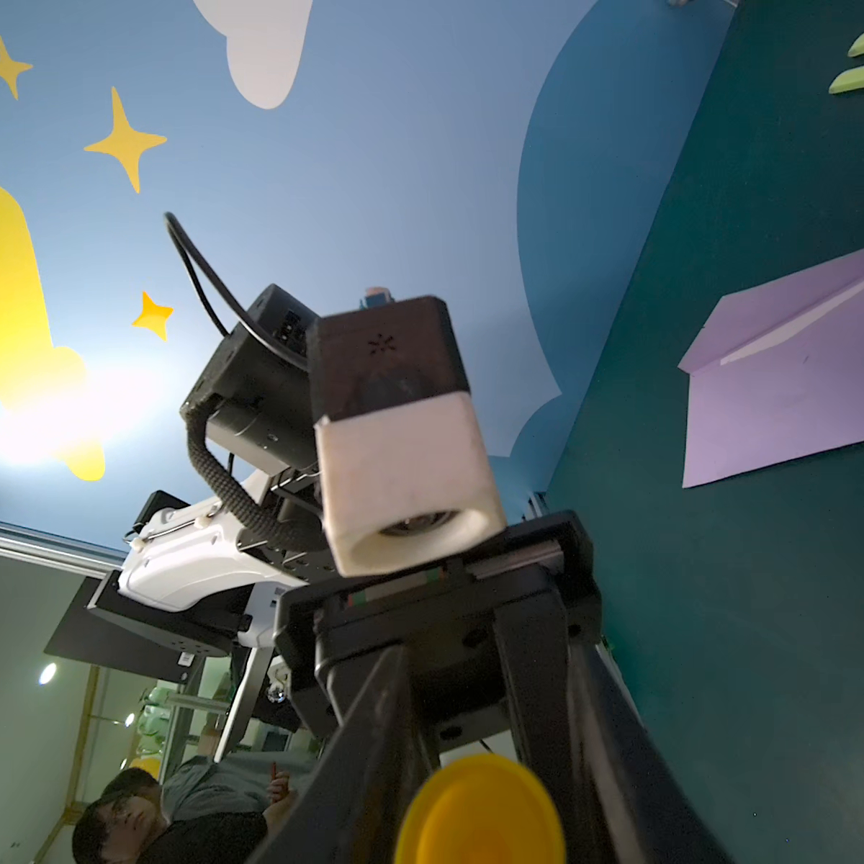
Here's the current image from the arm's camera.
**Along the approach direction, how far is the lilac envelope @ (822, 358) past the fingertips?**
Roughly 25.6 cm.

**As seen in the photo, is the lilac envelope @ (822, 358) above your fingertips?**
Yes.

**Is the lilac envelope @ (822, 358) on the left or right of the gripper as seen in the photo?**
Confirmed: right.

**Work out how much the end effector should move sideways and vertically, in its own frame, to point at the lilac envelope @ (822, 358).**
It's 23.6 cm to the right and 3.7 cm down in the gripper's frame.

